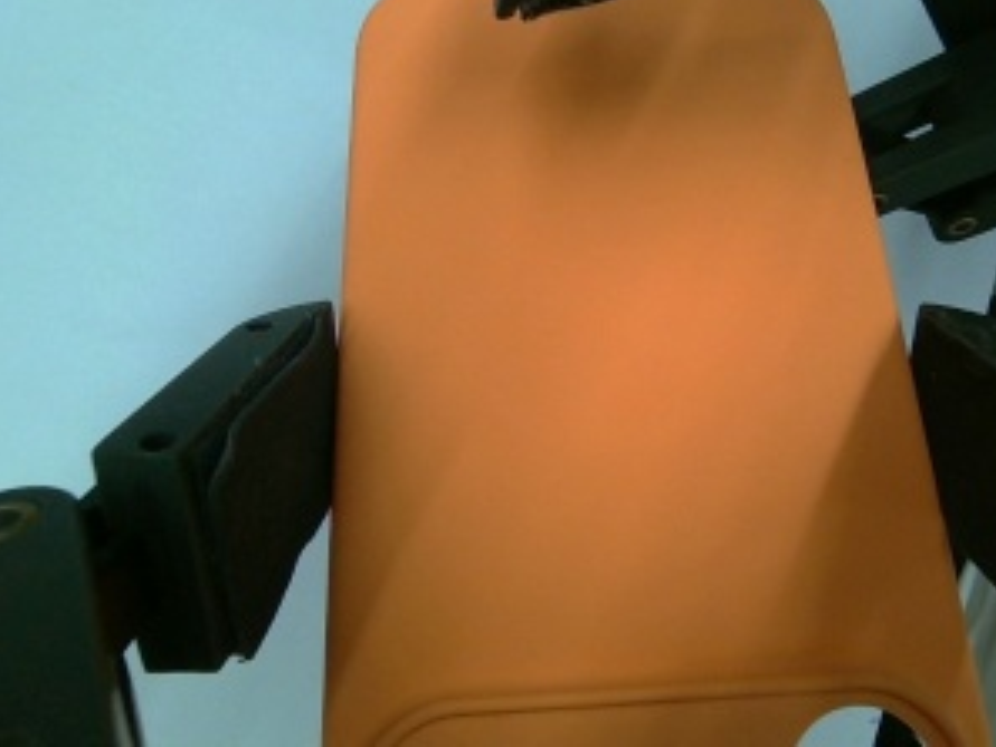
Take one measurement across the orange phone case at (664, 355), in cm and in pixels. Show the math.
Actual size ~ 6.8 cm
Endpoints: (343, 355), (903, 355)
Size in pixels = 903 - 343 = 560 px
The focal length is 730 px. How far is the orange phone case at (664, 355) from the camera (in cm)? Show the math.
Distance from the camera = focal length * actual size / size in pixels = 730 * 6.8 / 560 = 8.9 cm
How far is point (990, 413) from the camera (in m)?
0.077
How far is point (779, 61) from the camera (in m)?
0.103
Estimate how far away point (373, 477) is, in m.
0.082
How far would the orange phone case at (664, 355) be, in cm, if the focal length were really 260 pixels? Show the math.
Distance from the camera = focal length * actual size / size in pixels = 260 * 6.8 / 560 = 3.2 cm
